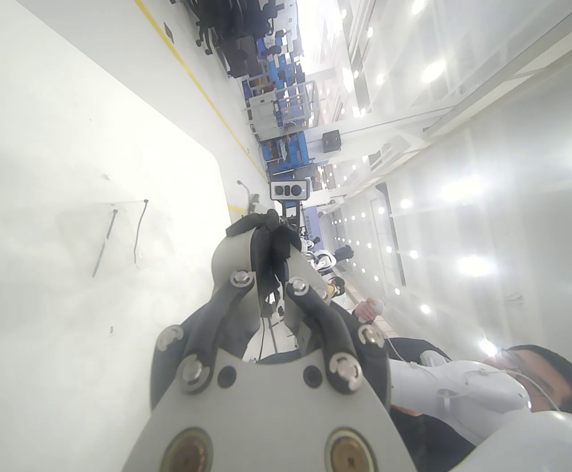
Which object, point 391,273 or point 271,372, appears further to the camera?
point 391,273

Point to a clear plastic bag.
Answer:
[90,223]

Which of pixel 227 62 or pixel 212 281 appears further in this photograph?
pixel 227 62

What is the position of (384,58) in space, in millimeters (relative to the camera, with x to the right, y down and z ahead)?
(2406, -3860, 4375)

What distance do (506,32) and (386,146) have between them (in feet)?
8.354

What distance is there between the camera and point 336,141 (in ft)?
16.390

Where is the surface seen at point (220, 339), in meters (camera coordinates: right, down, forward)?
(-0.020, 0.038, 0.073)

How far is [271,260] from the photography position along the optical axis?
134mm

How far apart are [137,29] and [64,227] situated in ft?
7.044

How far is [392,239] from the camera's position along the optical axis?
18.965ft

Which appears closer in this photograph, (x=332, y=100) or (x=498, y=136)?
(x=498, y=136)

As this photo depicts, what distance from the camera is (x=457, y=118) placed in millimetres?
3832

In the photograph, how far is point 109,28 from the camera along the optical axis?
4.044 feet

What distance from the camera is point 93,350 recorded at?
226mm

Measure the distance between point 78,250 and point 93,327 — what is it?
0.092m

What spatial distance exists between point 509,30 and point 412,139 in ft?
6.064

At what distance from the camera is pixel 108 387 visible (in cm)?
23.3

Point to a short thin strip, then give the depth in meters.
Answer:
(143, 217), 0.345 meters

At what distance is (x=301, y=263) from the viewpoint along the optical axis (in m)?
0.111
